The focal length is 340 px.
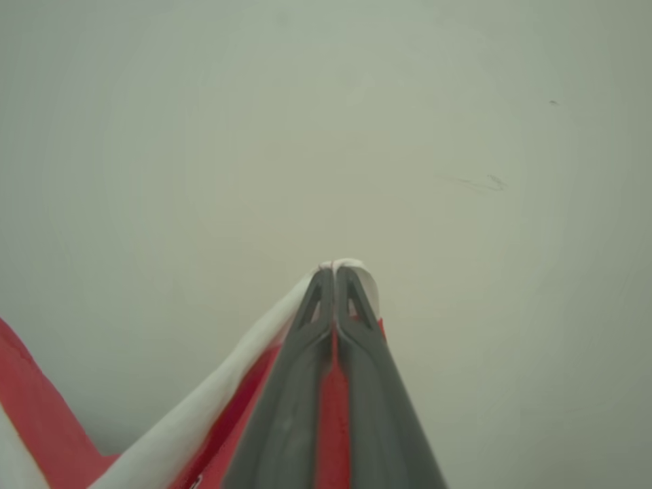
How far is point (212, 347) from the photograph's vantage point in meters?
0.538

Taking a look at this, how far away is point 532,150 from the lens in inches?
16.02

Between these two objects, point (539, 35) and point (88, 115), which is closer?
point (539, 35)

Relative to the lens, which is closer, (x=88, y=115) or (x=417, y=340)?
(x=417, y=340)

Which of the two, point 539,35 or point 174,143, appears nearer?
point 539,35

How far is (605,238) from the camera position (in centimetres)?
38.3

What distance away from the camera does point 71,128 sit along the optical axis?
0.553 meters

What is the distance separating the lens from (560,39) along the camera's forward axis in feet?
1.281

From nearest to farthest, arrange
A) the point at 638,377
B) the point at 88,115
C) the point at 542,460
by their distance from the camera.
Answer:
the point at 638,377 → the point at 542,460 → the point at 88,115

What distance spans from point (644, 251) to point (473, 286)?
206mm

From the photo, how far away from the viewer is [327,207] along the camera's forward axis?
47.9cm

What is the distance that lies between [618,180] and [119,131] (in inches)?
27.60

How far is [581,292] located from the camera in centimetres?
39.6

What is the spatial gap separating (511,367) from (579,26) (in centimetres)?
43.9

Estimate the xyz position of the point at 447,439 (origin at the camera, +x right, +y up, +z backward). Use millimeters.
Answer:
(182, -293, -462)

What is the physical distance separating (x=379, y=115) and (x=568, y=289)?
1.111 feet

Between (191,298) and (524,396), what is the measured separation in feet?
1.723

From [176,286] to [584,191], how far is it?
599 millimetres

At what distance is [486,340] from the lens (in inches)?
17.12

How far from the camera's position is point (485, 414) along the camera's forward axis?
0.444m

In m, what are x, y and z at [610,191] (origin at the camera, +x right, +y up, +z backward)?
(0.348, 0.066, -0.380)

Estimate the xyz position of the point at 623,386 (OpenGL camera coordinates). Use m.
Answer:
(0.396, -0.187, -0.389)

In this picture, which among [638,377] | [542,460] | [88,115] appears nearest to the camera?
[638,377]
